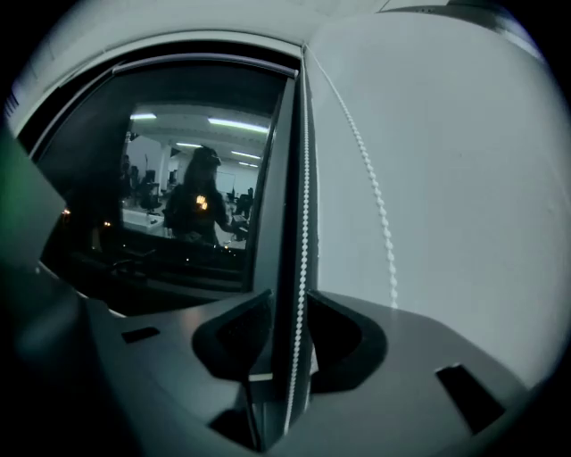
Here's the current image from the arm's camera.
Q1. Roughly how much farther back than point column 305, row 135 is point column 285, row 104 (mm)? No need to be exact.
A1. About 44 mm

Q2. Next, the distance between point column 285, row 104 and point column 305, row 135. Report lengths in mm. No need to be exact.
A2. About 134 mm

